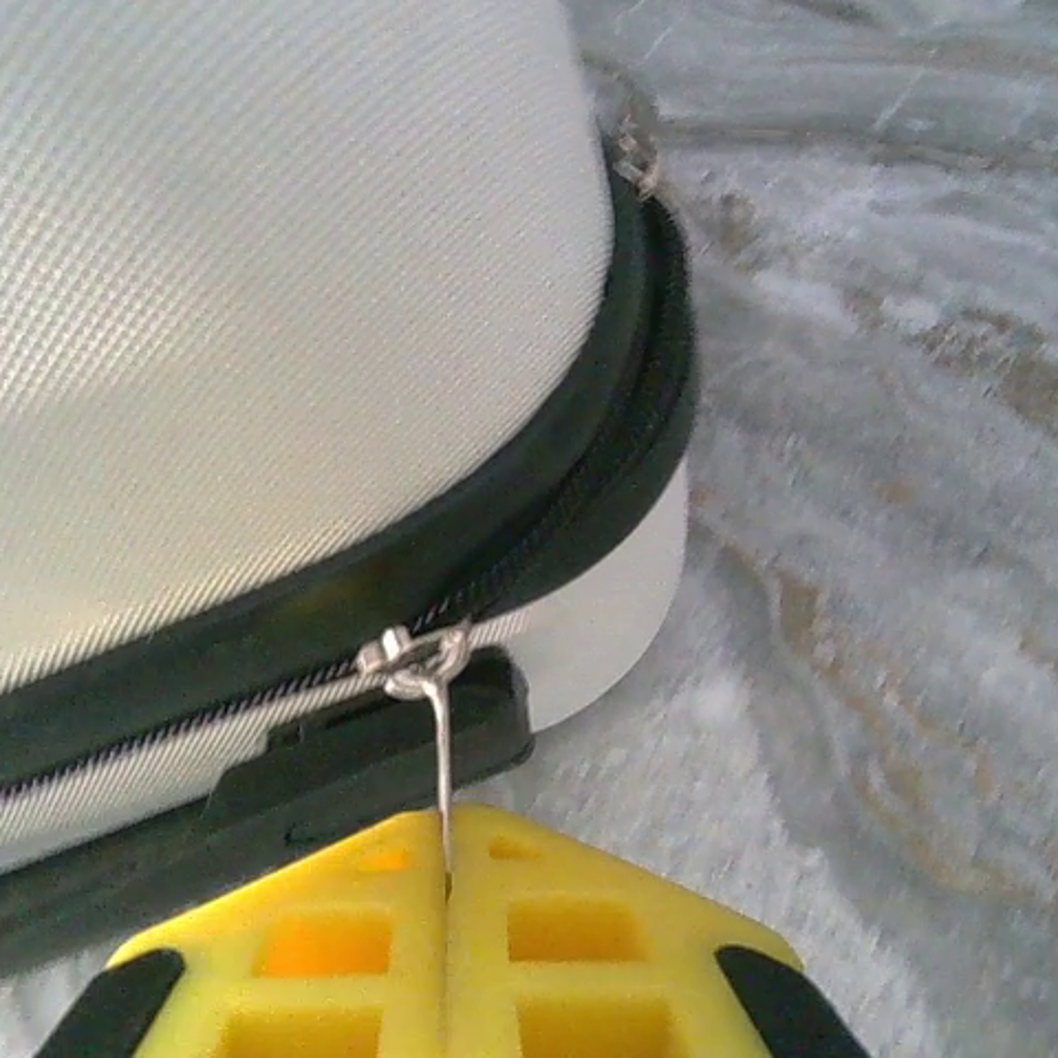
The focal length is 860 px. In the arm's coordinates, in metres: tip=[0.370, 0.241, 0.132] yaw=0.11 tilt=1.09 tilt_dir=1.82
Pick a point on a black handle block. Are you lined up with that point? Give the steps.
Black handle block: at (371, 761)
Spot straight below the gripper: (591, 997)
Offset right in the picture ≈ -0.017 m
Offset up in the picture ≈ 0.020 m
Picture right, in the arm's axes = (cos(yaw), sin(yaw)) = (cos(0.11), sin(0.11)) = (0.994, 0.110)
Picture up, in the arm's axes = (-sin(yaw), cos(yaw)) = (-0.110, 0.994)
Move = offset right × picture right + offset up × picture up = -0.017 × (0.994, 0.110) + 0.020 × (-0.110, 0.994) = (-0.019, 0.018) m
Goal = tip + move = (0.370, 0.241) + (-0.019, 0.018) = (0.351, 0.259) m
Distance to move = √((-0.019)² + 0.018²) = 0.026 m
Lined up (within 0.02 m)? 0.026 ≥ 0.02, so no
